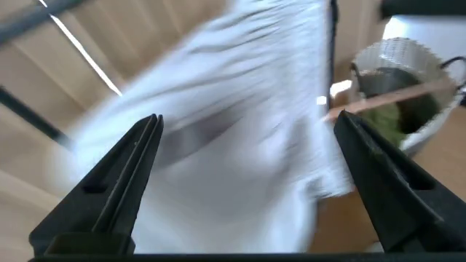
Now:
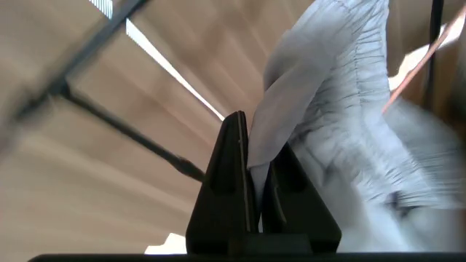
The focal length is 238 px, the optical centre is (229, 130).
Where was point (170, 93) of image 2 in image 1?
[95, 98]
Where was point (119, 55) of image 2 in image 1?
[39, 48]
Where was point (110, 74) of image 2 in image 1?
[24, 67]
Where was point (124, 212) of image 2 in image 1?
[14, 230]
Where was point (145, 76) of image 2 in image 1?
[69, 76]
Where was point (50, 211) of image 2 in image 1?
out of view
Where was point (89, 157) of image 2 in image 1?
out of view
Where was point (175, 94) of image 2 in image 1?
[100, 100]
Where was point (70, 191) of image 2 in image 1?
out of view
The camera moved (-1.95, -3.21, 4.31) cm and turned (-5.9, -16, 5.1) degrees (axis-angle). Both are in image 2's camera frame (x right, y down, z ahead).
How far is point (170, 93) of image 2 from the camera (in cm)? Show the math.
Same point in image 1: (95, 98)
Lens distortion: small
Corrected for the turn = (95, 98) rotated by (5.9, 16, -5.1) degrees = (168, 86)
Disparity in y = 86 - 93 = -7 px, too small to triangulate
Estimated depth ≈ 73.8 cm
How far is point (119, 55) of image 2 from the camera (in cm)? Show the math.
Same point in image 1: (39, 48)
Lens distortion: small
Corrected for the turn = (39, 48) rotated by (5.9, 16, -5.1) degrees = (119, 48)
Disparity in y = 48 - 55 = -7 px, too small to triangulate
Estimated depth ≈ 61.6 cm
